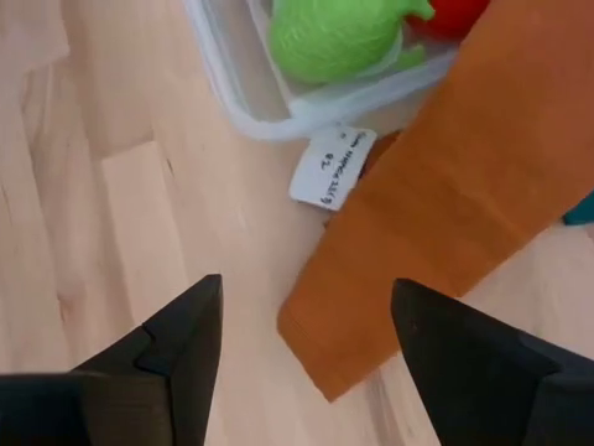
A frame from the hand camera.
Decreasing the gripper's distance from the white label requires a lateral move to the right.
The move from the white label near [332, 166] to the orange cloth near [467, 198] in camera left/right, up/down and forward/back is 4.6cm to the right, 2.1cm down and 5.3cm back.
